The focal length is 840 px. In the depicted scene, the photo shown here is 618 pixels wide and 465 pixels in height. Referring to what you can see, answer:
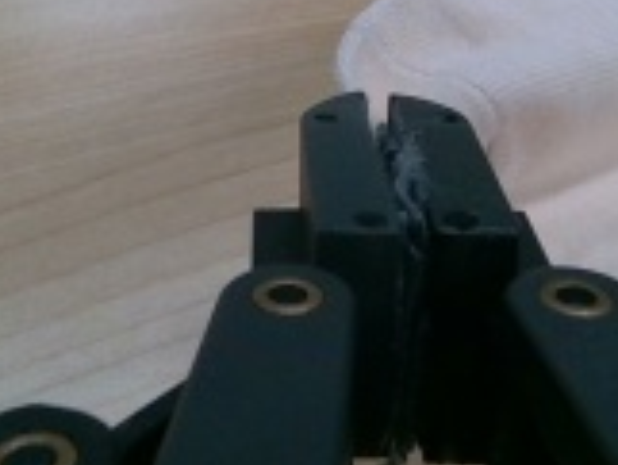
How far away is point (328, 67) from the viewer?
0.188m

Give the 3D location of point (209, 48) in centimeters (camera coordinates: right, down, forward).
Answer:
(-2.3, -4.2, 18.5)

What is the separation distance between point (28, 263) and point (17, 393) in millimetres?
24

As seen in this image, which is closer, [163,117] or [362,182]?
[362,182]

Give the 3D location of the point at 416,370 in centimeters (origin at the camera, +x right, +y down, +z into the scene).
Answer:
(1.1, 1.4, 8.7)

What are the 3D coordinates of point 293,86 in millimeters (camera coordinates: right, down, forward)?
(-3, -33, 183)

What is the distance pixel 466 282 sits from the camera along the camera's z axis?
0.083 metres

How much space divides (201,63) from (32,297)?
6.5 centimetres

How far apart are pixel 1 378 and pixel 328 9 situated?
0.367ft

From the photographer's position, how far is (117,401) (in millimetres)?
141

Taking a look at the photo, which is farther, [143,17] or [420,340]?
[143,17]

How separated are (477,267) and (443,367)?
0.036 feet

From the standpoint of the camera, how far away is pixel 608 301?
7.4cm

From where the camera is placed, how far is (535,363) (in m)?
0.068

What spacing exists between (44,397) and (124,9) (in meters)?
0.091

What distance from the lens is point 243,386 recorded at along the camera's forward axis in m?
0.064

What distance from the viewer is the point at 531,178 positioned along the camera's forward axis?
146mm

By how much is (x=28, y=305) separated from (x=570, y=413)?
0.109 metres

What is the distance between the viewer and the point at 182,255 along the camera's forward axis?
15.7 cm

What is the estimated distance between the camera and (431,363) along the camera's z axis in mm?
86
